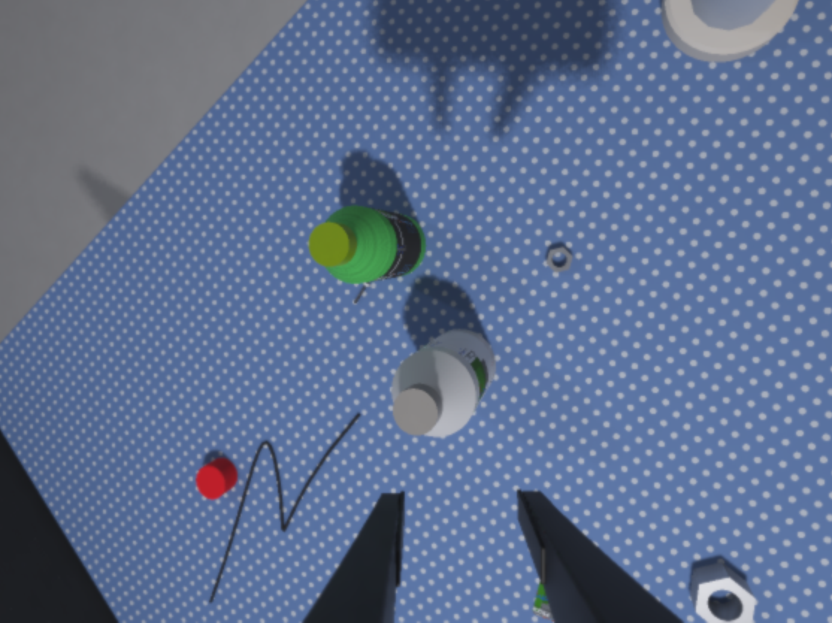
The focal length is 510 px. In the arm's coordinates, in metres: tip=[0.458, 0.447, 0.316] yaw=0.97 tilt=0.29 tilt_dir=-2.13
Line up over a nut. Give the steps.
Nut: at (556, 268)
Going straight down, the gripper lands at: (536, 329)
Error right in the image ≈ 0.017 m
Error up in the image ≈ 0.054 m
Image right, in the arm's axes = (cos(yaw), sin(yaw)) = (cos(0.97), sin(0.97)) = (0.565, 0.825)
Image up, in the arm's axes = (-sin(yaw), cos(yaw)) = (-0.825, 0.565)
Move = error right × image right + error up × image up = 0.017 × (0.565, 0.825) + 0.054 × (-0.825, 0.565) = (-0.035, 0.045) m
New position = tip + move = (0.458, 0.447) + (-0.035, 0.045) = (0.423, 0.492) m
Length of the move = √((-0.035)² + 0.045²) = 0.057 m
Lined up to begin with (within 0.02 m)? 0.057 ≥ 0.02, so no
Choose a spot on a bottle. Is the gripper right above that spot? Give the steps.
Bottle: at (442, 383)
Going straight down, the gripper lands at: (536, 329)
Error right in the image ≈ -0.053 m
Error up in the image ≈ -0.020 m
Image right, in the arm's axes = (cos(yaw), sin(yaw)) = (cos(0.97), sin(0.97)) = (0.565, 0.825)
Image up, in the arm's axes = (-sin(yaw), cos(yaw)) = (-0.825, 0.565)
Move = error right × image right + error up × image up = -0.053 × (0.565, 0.825) + (-0.020) × (-0.825, 0.565) = (-0.013, -0.055) m
New position = tip + move = (0.458, 0.447) + (-0.013, -0.055) = (0.445, 0.392) m
Length of the move = √((-0.013)² + (-0.055)²) = 0.057 m
Lined up (within 0.02 m)? 0.057 ≥ 0.02, so no
